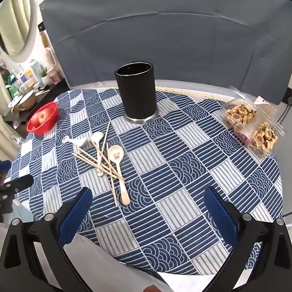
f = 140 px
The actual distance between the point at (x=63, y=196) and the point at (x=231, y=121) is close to 523 millimetres.
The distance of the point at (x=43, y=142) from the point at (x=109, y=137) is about 294 millimetres.
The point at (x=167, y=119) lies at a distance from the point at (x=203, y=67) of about 292 millimetres.
